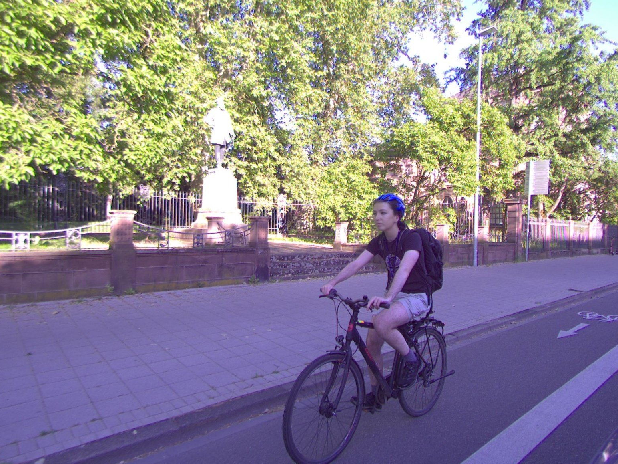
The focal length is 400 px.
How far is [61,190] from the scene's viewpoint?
14.9 metres

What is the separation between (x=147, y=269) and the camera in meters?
7.53

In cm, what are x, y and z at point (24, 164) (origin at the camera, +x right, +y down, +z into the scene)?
(-405, -93, 567)

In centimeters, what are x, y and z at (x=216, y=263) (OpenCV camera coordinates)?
(-196, 64, 842)

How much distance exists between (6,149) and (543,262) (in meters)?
18.6

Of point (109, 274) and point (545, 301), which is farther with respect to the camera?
point (545, 301)

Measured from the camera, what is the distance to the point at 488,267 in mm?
14311

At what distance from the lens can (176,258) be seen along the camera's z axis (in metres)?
7.87

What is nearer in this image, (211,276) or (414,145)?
(211,276)

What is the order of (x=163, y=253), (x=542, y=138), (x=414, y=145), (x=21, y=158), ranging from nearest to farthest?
1. (x=21, y=158)
2. (x=163, y=253)
3. (x=414, y=145)
4. (x=542, y=138)

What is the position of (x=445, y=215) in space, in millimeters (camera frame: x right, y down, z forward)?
(6366, -738, 18491)

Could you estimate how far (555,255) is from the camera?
2099cm

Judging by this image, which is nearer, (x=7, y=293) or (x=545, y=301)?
(x=7, y=293)

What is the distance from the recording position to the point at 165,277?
7.76 m

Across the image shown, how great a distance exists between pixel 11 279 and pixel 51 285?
21.6 inches

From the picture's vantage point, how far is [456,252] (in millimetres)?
14623

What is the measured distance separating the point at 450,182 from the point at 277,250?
28.7 ft

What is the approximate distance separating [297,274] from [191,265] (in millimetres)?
2974

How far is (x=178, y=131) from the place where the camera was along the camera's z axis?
776cm

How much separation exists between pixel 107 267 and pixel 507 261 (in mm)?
15710

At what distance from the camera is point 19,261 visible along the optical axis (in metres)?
6.28

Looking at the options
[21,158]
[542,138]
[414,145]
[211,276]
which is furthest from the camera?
[542,138]

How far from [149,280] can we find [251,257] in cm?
225
